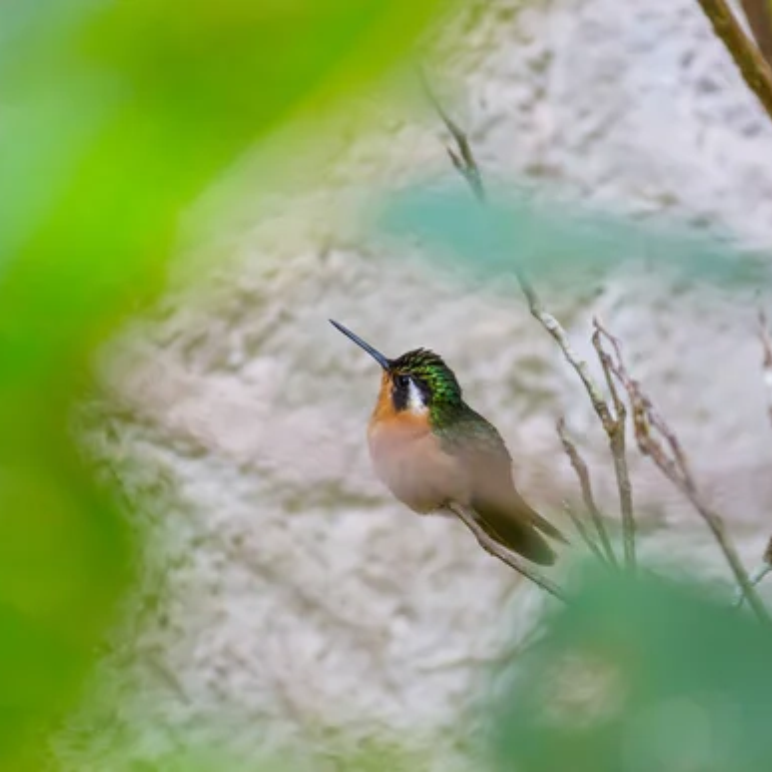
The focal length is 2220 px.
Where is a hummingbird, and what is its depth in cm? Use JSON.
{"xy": [447, 451], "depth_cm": 63.1}
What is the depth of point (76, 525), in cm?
31.9
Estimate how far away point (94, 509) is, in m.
0.32
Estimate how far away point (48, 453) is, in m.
0.32
